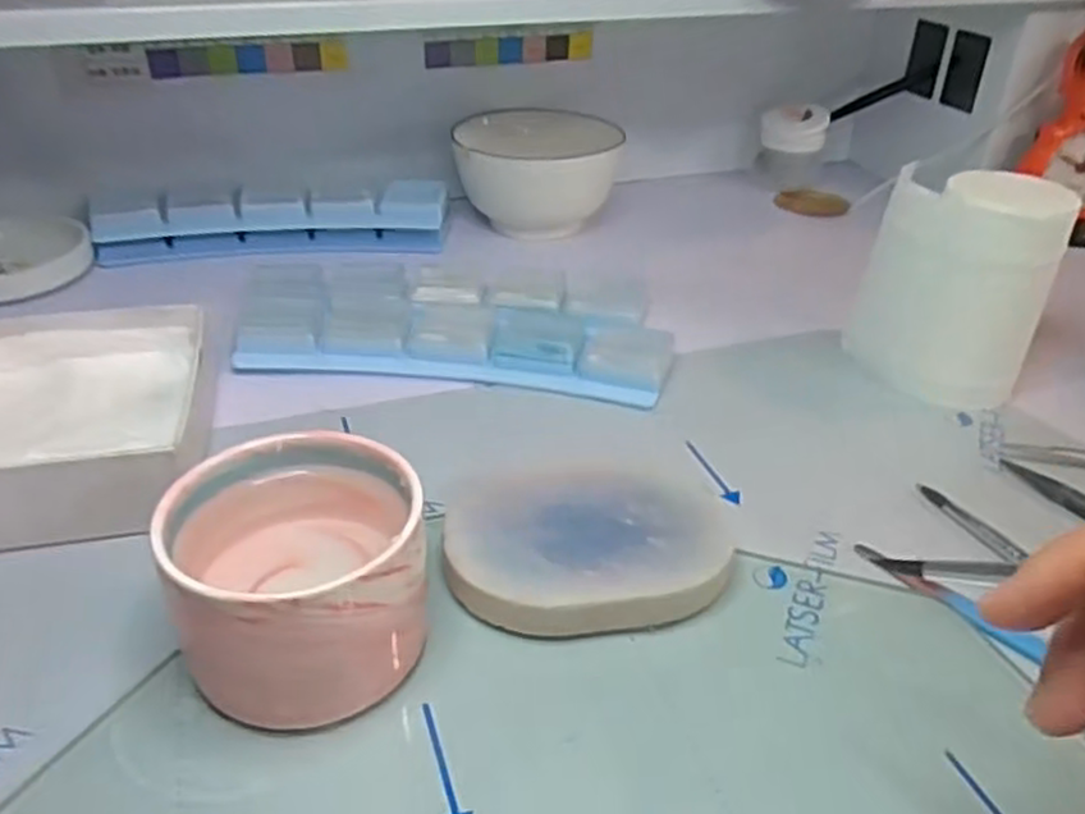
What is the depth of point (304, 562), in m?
0.260
